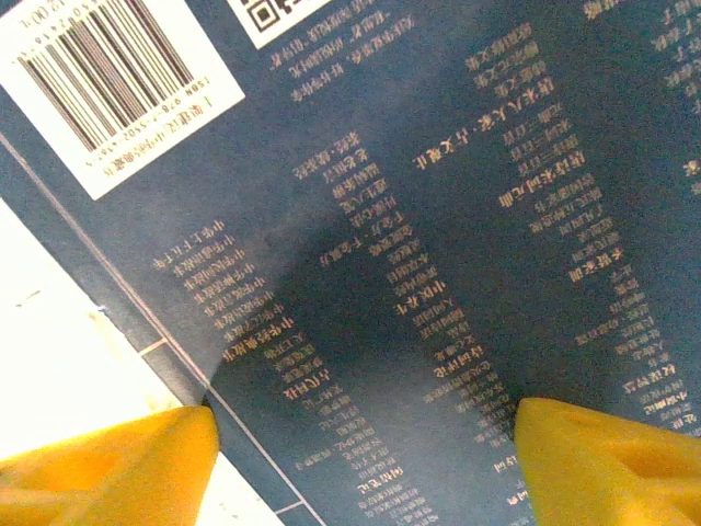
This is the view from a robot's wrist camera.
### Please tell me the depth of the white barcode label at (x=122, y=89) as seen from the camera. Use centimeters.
Seen from the camera, the white barcode label at (x=122, y=89) lies at a depth of 7.4 centimeters.

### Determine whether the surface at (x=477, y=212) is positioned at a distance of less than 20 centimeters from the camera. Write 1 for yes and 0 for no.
1

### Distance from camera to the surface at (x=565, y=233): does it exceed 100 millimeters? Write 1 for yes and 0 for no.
0

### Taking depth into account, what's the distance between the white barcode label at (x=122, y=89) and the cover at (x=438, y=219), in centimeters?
The real-world distance between the white barcode label at (x=122, y=89) and the cover at (x=438, y=219) is approximately 6.1 centimeters.

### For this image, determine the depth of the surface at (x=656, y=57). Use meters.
The depth of the surface at (x=656, y=57) is 0.073 meters.

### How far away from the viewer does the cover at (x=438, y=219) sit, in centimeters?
The camera sees the cover at (x=438, y=219) at a depth of 8.1 centimeters.

